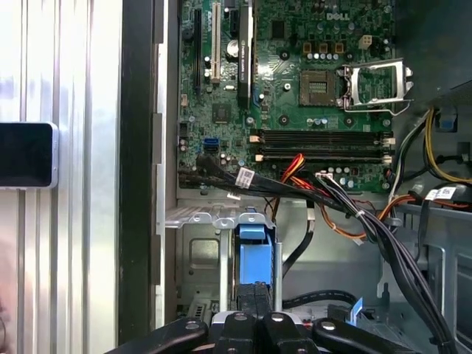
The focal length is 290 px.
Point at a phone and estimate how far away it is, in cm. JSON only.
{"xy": [28, 144], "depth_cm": 34.2}
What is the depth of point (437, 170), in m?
0.305
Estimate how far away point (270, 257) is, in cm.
19.6
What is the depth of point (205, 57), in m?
0.332
